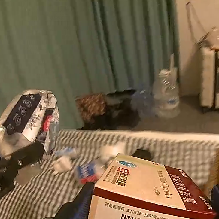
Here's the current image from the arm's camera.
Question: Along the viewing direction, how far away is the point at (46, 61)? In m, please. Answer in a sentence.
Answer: It's about 1.33 metres away.

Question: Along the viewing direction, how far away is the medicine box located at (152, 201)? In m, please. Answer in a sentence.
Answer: It's about 0.08 metres away.

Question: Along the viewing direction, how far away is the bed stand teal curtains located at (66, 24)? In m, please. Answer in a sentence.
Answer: It's about 1.54 metres away.

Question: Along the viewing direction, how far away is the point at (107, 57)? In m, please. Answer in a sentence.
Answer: It's about 2.15 metres away.

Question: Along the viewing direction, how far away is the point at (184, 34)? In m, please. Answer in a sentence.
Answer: It's about 1.69 metres away.

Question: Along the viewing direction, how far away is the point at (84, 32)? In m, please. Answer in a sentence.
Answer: It's about 1.85 metres away.

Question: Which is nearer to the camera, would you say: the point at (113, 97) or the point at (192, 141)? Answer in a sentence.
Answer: The point at (192, 141) is closer.

